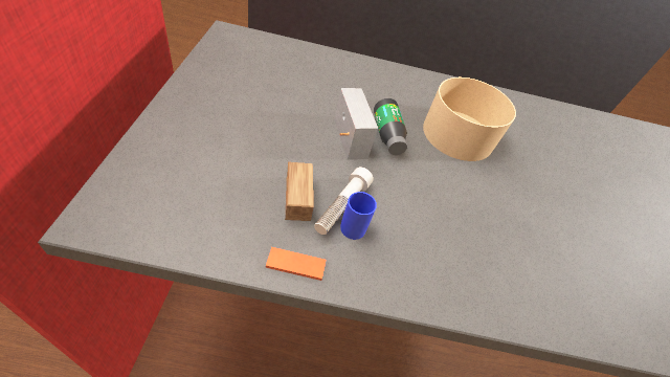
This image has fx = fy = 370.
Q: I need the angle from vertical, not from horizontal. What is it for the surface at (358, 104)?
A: 90°.
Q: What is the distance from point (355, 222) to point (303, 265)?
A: 82 millimetres.
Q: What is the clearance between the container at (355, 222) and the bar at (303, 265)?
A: 48 millimetres.
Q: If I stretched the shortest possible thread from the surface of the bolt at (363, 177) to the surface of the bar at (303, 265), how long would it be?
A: 33 millimetres.
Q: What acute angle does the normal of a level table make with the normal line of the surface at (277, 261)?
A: 1°.
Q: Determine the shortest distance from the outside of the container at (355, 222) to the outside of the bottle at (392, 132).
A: 138 millimetres.
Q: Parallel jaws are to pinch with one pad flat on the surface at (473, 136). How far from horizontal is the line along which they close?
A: 1°.
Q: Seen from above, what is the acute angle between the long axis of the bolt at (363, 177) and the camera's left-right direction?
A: 59°.
